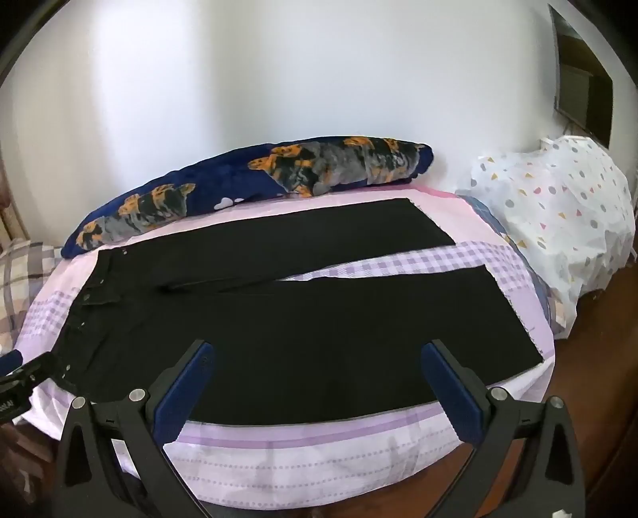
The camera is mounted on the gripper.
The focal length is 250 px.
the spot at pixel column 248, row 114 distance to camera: 52cm
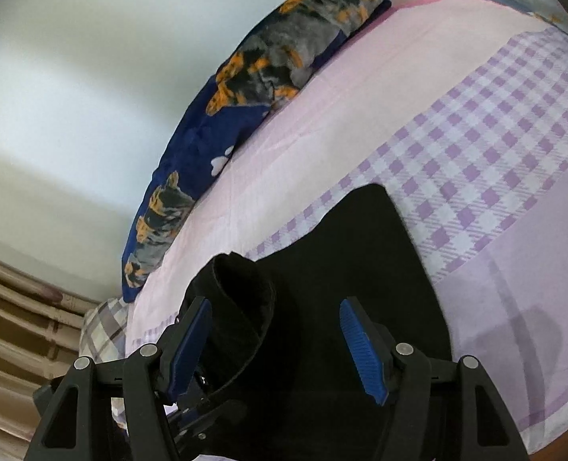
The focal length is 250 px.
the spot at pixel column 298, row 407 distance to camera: 16cm
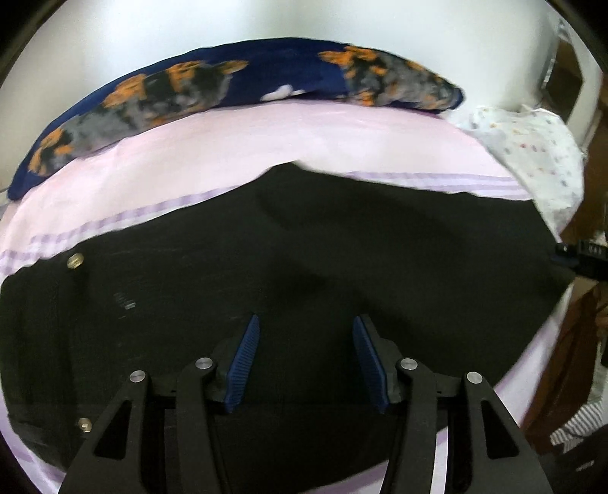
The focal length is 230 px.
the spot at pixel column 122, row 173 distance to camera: 21cm
